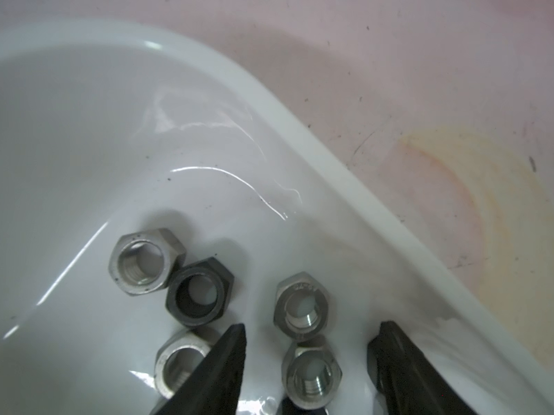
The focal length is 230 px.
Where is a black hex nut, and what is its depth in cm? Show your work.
Position in the image: (194, 314)
Edges: (188, 265), (212, 321)
Span in pixels = √((212 - 188)² + (321 - 265)²) = 61 px
Real span ≈ 2.4 cm
Depth = focal length × real span / span in pixels = 230 × 2.4 / 61 = 9.0 cm
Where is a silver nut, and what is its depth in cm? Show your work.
Position in the image: (148, 254)
Edges: (141, 232), (153, 290)
Span in pixels = √((153 - 141)² + (290 - 232)²) = 59 px
Real span ≈ 2.3 cm
Depth = focal length × real span / span in pixels = 230 × 2.3 / 59 = 9.0 cm
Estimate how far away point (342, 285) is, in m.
0.115
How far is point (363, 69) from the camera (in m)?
0.126
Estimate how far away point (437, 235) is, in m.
0.126
